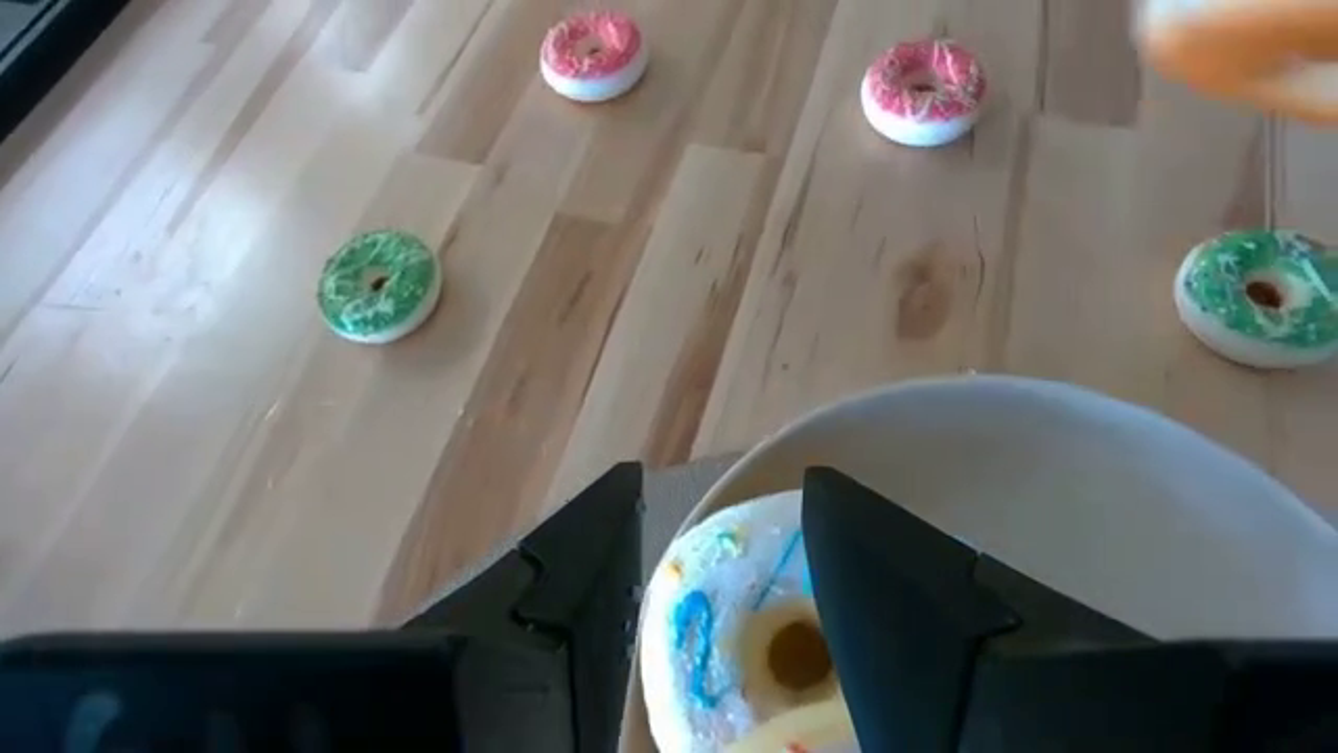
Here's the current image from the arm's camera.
To put the mini green donut near column 379, row 293 where the cream-white donut near column 736, row 662 is, should it go right or left in the photo?
1: left
2: right
2
Hey, can you tell me if the mini green donut near column 379, row 293 is narrower than 3 centimetres?
1: Yes
2: No
2
relative to the camera, is the mini green donut near column 379, row 293 farther or closer than the cream-white donut near column 736, row 662?
1: closer
2: farther
2
Starting at the mini green donut near column 379, row 293 in the picture, would you move down or up to reach the cream-white donut near column 736, row 662?
1: down
2: up
1
